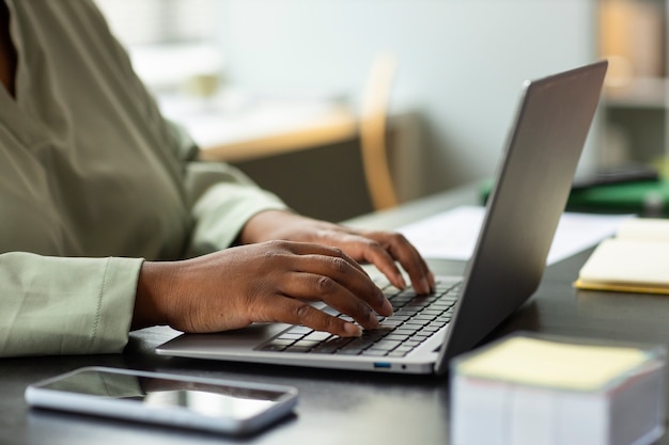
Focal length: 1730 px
For this photo, is the yellow sticky note or the white paper at pixel (x=469, y=221) closer to the camera?

The yellow sticky note

From the image, estimate how long the phone on desk really is.

15.7 cm

What depth would a depth sensor at the camera report for the laptop keyboard?

114.8 cm

what length is the laptop

33.6 cm

